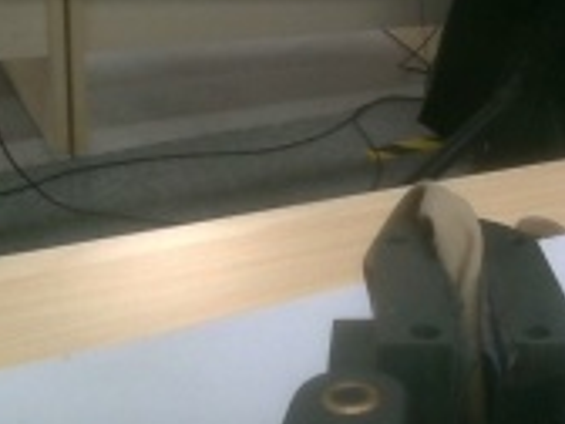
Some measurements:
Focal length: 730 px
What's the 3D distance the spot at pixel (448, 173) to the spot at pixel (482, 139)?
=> 0.4 feet
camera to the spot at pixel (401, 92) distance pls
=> 6.9 feet
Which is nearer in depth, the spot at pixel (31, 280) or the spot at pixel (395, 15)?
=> The spot at pixel (31, 280)
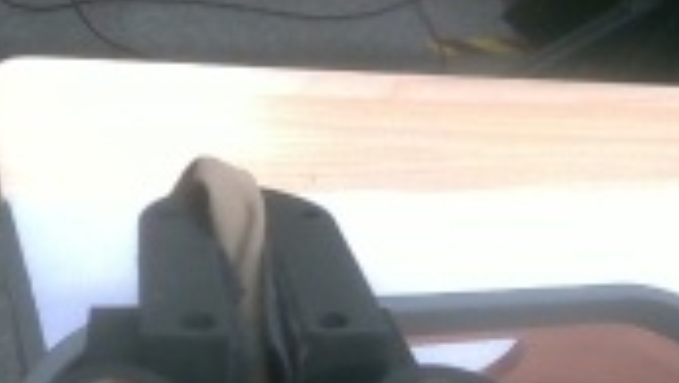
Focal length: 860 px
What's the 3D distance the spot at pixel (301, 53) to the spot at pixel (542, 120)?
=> 3.9 feet
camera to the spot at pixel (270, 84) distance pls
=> 1.4 feet
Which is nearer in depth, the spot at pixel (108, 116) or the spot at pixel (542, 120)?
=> The spot at pixel (108, 116)
